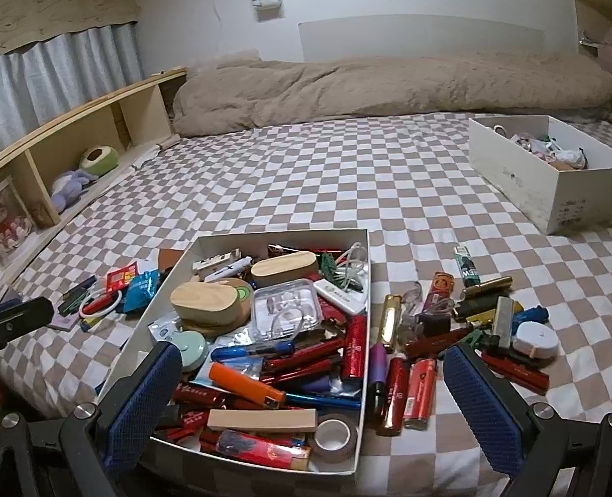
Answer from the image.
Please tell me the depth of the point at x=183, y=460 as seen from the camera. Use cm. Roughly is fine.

24 centimeters

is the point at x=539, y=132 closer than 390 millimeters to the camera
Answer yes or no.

no

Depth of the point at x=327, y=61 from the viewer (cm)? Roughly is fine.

112 centimeters

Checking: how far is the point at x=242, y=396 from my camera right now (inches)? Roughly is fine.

10 inches

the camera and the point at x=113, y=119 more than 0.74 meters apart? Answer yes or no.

yes

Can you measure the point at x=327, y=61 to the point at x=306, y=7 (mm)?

307 millimeters

